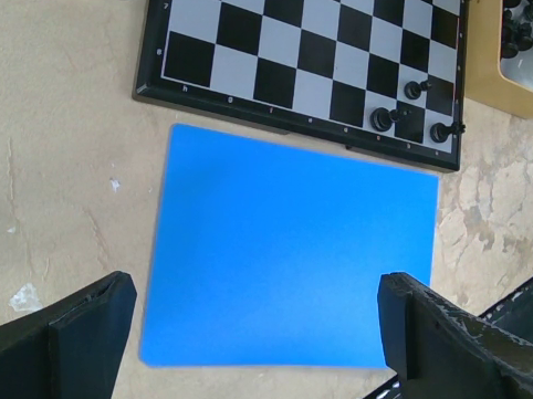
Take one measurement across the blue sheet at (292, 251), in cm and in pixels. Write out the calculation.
Actual size ~ 15.7 cm
Edge pixels: (277, 364), (307, 152)
Size in the image = sqrt((307 - 277)**2 + (364 - 152)**2) = 214 px
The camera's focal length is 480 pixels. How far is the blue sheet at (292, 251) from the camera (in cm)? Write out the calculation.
Depth = focal length * actual size / size in the image = 480 * 15.7 / 214 = 35.2 cm
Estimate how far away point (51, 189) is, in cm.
28.6
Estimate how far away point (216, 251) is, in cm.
32.7
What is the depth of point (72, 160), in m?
0.292
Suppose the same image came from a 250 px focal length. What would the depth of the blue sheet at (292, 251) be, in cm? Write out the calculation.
Depth = focal length * actual size / size in the image = 250 * 15.7 / 214 = 18.3 cm
